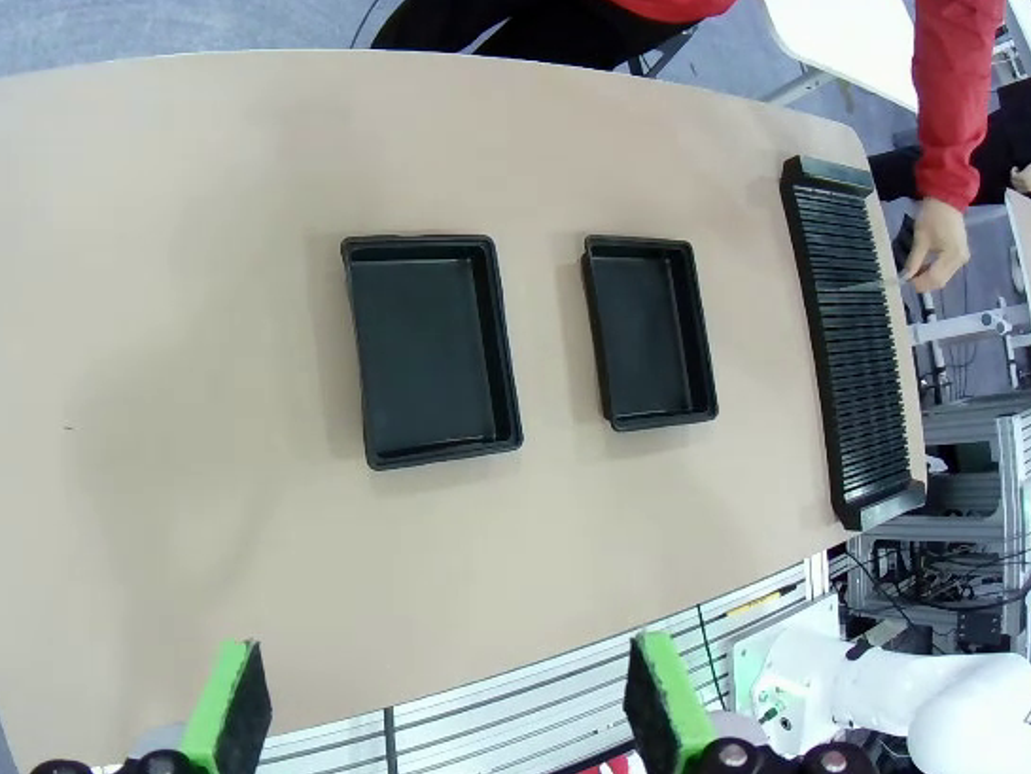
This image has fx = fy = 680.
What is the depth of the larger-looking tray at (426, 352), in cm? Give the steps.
Actual size ≈ 19.1 cm
Edge pixels: (414, 236), (446, 461)
Apparent size = sqrt((446 - 414)^2 + (461 - 236)^2) = 227 px
Depth = focal length * actual size / apparent size = 680 * 19.1 / 227 = 57.2 cm
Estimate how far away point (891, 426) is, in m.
0.802
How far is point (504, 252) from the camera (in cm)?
61.7
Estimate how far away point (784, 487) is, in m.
0.743
